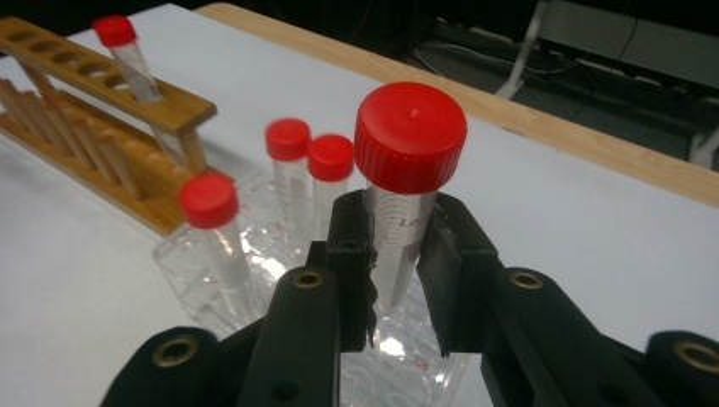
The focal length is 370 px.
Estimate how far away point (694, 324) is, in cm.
24.8
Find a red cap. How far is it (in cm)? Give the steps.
Pixel: (207, 195)
Edge pixels: (200, 175), (217, 227)
Apparent size = √((217 − 200)² + (227 − 175)²) = 55 px
Physical size ≈ 2.1 cm
Depth = focal length × physical size / apparent size = 370 × 2.1 / 55 = 14.1 cm
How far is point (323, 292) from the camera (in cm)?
6.6
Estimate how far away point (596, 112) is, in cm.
157.3
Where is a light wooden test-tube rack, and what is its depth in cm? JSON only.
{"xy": [83, 139], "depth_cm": 25.4}
